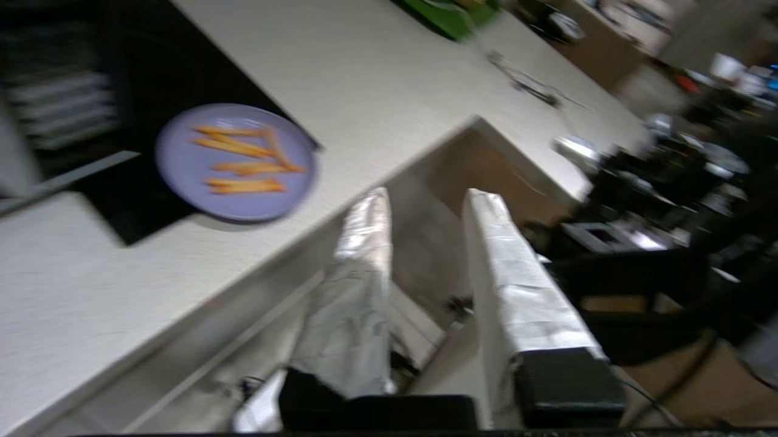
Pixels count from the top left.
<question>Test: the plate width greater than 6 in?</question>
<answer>yep</answer>
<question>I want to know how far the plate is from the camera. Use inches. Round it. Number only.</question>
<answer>20</answer>
